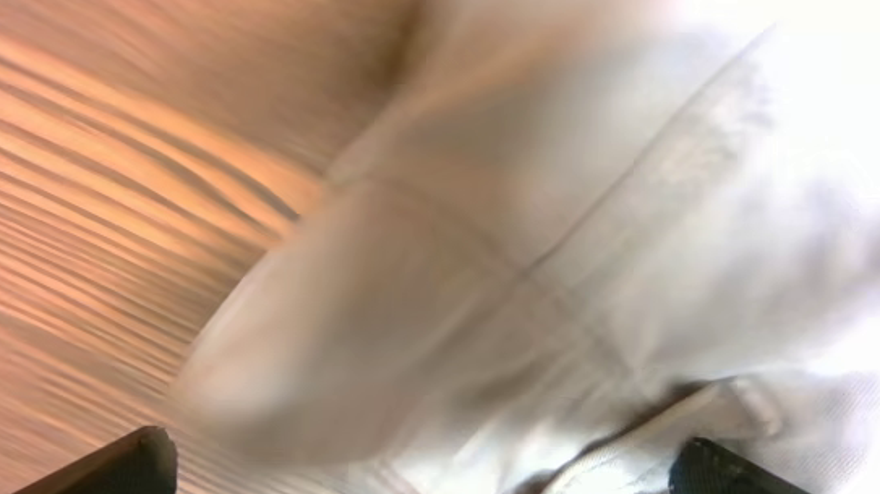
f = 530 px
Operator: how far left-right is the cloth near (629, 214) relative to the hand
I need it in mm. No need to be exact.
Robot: 44 right
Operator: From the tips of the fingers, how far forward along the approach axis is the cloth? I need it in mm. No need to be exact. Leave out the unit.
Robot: 36
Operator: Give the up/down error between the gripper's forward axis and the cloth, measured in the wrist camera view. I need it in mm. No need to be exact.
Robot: 34 up
